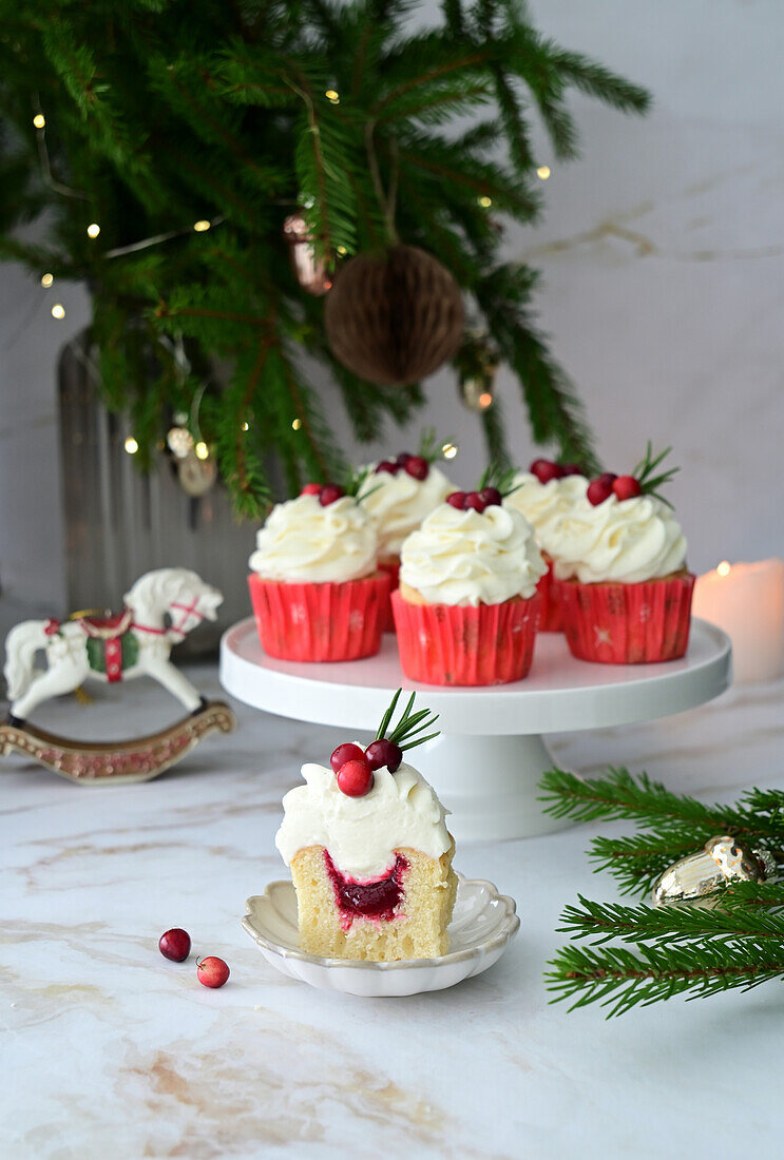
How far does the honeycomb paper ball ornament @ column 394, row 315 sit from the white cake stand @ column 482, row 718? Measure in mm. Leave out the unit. 261
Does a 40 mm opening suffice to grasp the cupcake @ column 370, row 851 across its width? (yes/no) No.
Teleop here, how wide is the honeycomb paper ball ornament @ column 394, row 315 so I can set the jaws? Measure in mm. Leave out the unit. 79
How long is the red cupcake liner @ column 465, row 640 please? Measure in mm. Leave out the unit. 68
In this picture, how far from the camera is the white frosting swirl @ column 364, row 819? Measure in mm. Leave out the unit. 714
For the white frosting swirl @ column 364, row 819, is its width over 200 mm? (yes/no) No.
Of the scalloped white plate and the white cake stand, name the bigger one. white cake stand
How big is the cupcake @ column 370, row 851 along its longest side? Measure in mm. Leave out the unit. 109
